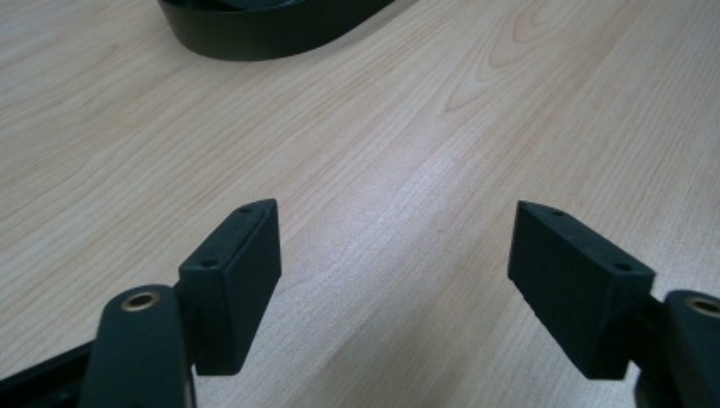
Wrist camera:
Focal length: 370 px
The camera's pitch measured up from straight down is 35°.
